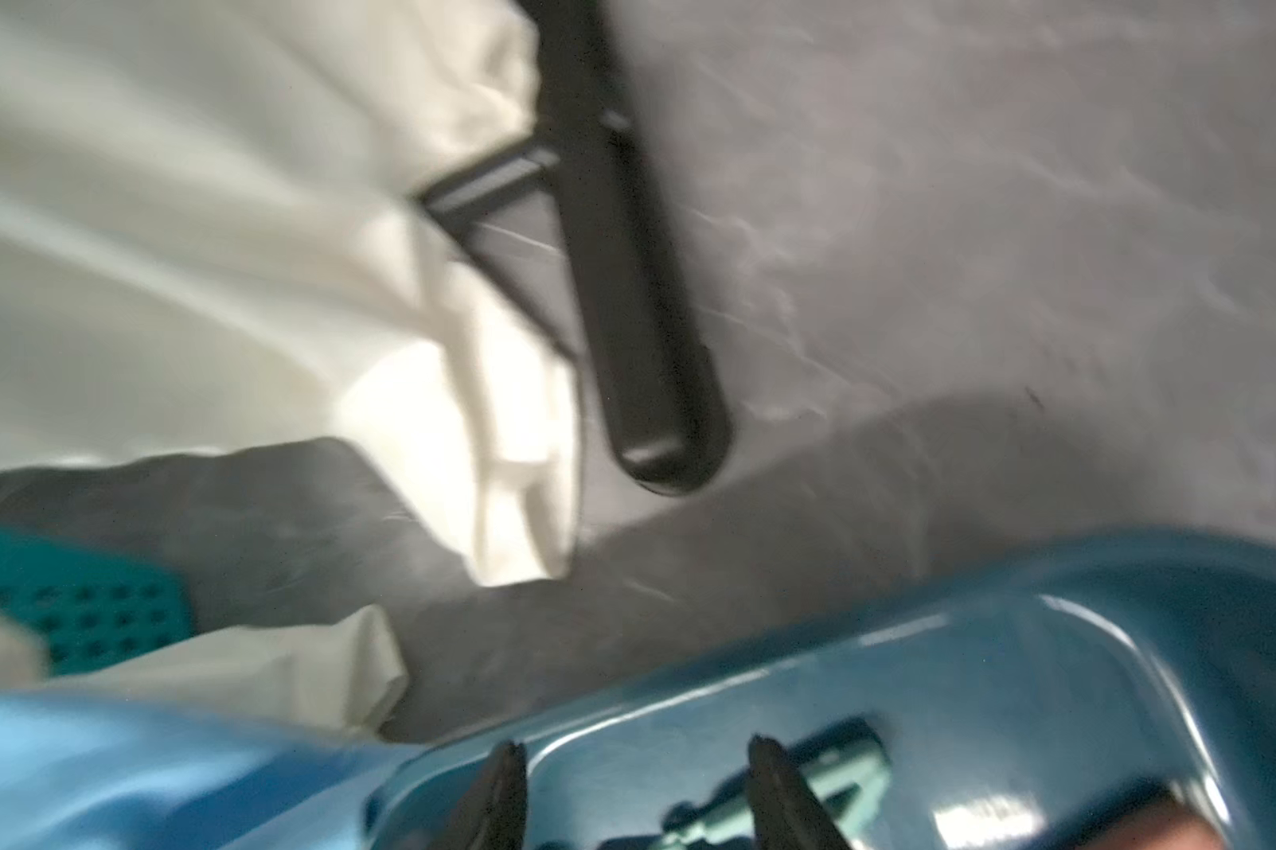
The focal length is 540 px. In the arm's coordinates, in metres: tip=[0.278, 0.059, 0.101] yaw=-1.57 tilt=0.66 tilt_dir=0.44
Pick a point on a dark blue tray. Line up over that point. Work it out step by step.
Dark blue tray: at (1093, 674)
Going straight down, the gripper lands at: (711, 662)
Offset right in the picture ≈ 0.105 m
Offset up in the picture ≈ 0.004 m
Picture right, in the arm's axes = (cos(yaw), sin(yaw)) = (cos(-1.57), sin(-1.57)) = (0.001, -1.000)
Picture up, in the arm's axes = (-sin(yaw), cos(yaw)) = (1.000, 0.001)
Move = offset right × picture right + offset up × picture up = 0.105 × (0.001, -1.000) + 0.004 × (1.000, 0.001) = (0.004, -0.105) m
New position = tip + move = (0.278, 0.059) + (0.004, -0.105) = (0.282, -0.046) m
Distance to move = √(0.004² + (-0.105)²) = 0.105 m
Lined up already (within 0.02 m)? 0.105 ≥ 0.02, so no
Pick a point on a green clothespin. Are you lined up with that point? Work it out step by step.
Green clothespin: at (848, 767)
Going straight down, the gripper lands at: (711, 662)
Offset right in the picture ≈ 0.041 m
Offset up in the picture ≈ -0.025 m
Picture right, in the arm's axes = (cos(yaw), sin(yaw)) = (cos(-1.57), sin(-1.57)) = (0.001, -1.000)
Picture up, in the arm's axes = (-sin(yaw), cos(yaw)) = (1.000, 0.001)
Move = offset right × picture right + offset up × picture up = 0.041 × (0.001, -1.000) + (-0.025) × (1.000, 0.001) = (-0.025, -0.041) m
New position = tip + move = (0.278, 0.059) + (-0.025, -0.041) = (0.253, 0.018) m
Distance to move = √((-0.025)² + (-0.041)²) = 0.048 m
Lined up (within 0.02 m)? 0.048 ≥ 0.02, so no
